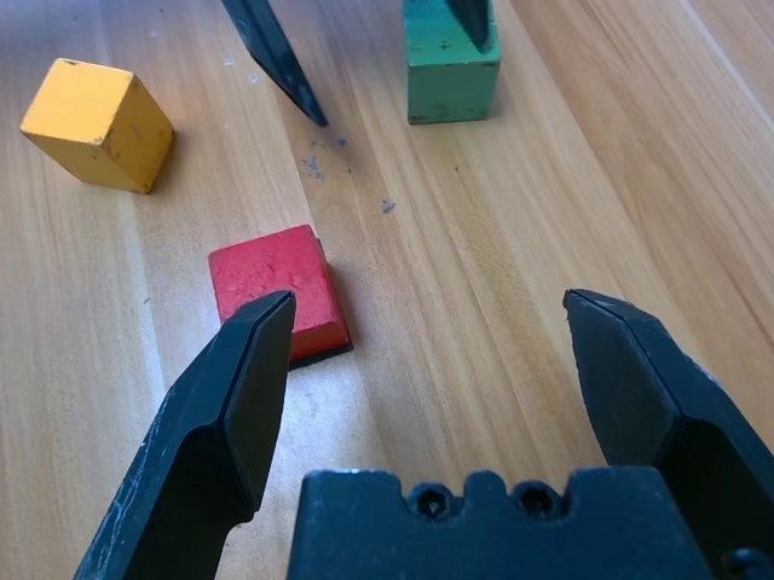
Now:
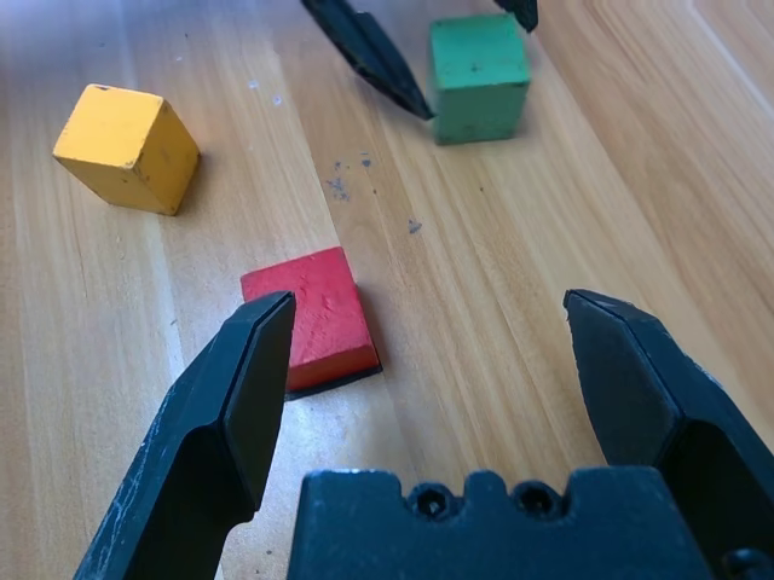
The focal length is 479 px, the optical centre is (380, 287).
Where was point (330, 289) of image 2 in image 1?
[297, 267]
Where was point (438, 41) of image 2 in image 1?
[409, 17]
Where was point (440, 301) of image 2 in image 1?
[412, 281]
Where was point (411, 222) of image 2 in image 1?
[385, 202]
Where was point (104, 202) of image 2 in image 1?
[77, 180]
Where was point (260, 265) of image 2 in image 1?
[231, 243]
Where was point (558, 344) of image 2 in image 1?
[528, 324]
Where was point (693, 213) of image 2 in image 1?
[667, 194]
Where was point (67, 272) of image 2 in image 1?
[39, 250]
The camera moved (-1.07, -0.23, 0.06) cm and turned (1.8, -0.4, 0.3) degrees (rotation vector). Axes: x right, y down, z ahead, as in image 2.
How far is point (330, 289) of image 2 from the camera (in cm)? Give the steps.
Same point in image 1: (297, 267)
Lens distortion: small
Without the rotation = (297, 267) rotated by (-1.8, 0.4, -0.3) degrees = (300, 282)
Parallax in x = 300 − 330 = -30 px
Pixels from centre = 300 − 380 = -80 px
Depth = (focal length × move right − pixels from centre × move ahead) ÷ parallax = (479 × (-1.07) − (-80) × 0.06) ÷ (-30) = (-512.53 − (-4.8)) ÷ (-30) = -507.73 ÷ (-30) = 16.9 cm
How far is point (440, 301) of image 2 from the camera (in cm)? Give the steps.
Same point in image 1: (412, 281)
Lens distortion: small
Without the rotation = (412, 281) rotated by (-1.8, 0.4, -0.3) degrees = (415, 296)
Parallax in x = 415 − 440 = -25 px
Pixels from centre = 415 − 380 = 35 px
Depth = (focal length × move right − pixels from centre × move ahead) ÷ parallax = (479 × (-1.07) − 35 × 0.06) ÷ (-25) = (-512.53 − 2.1) ÷ (-25) = -514.63 ÷ (-25) = 20.6 cm
